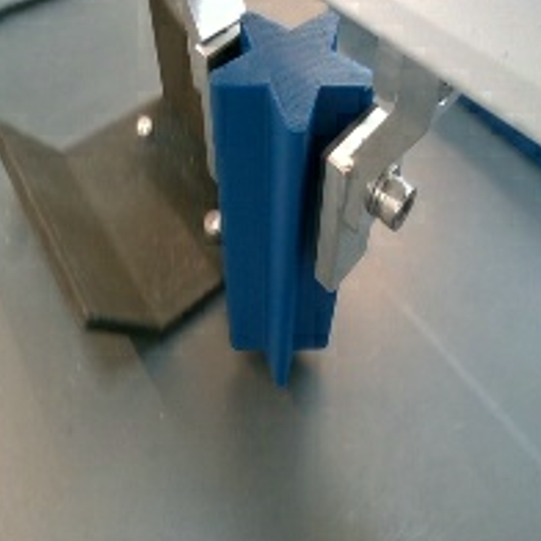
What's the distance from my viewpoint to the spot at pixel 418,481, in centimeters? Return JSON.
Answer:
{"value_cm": 17.2}
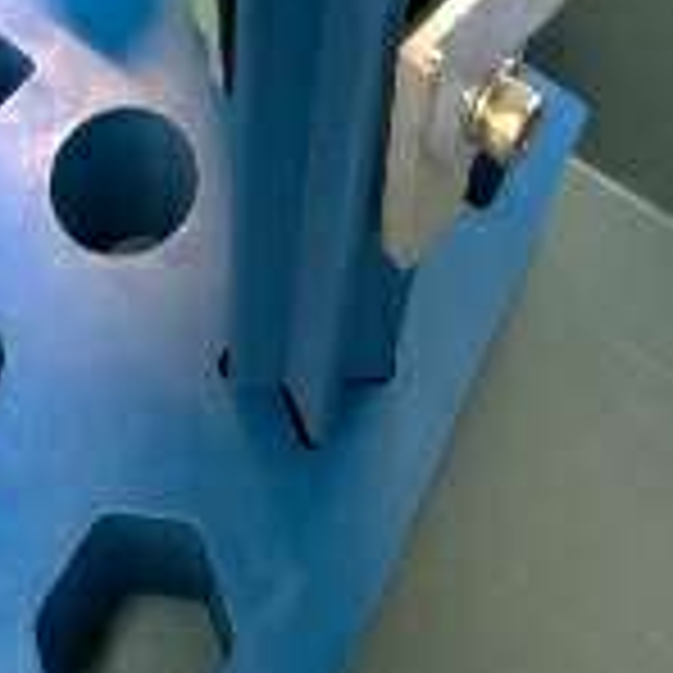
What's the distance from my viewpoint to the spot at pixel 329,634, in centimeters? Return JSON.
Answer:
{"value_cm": 16.3}
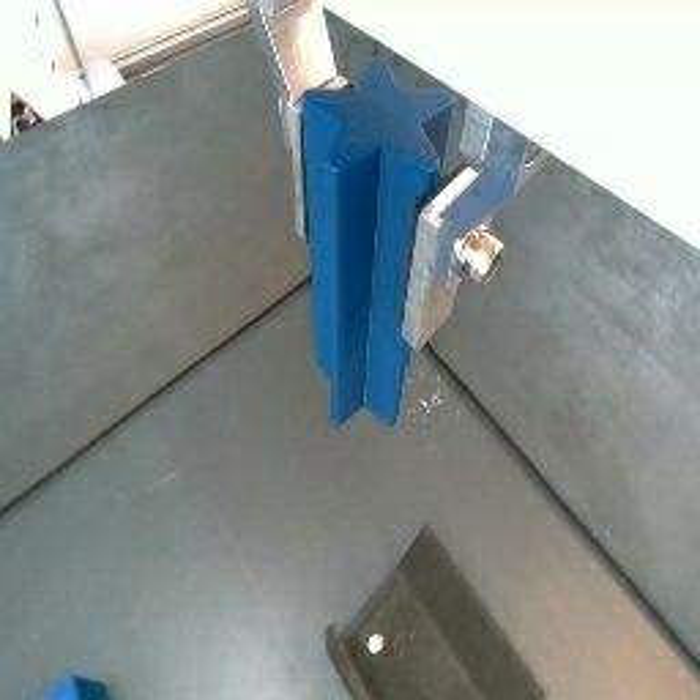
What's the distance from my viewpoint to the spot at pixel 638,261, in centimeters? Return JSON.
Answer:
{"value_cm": 35.5}
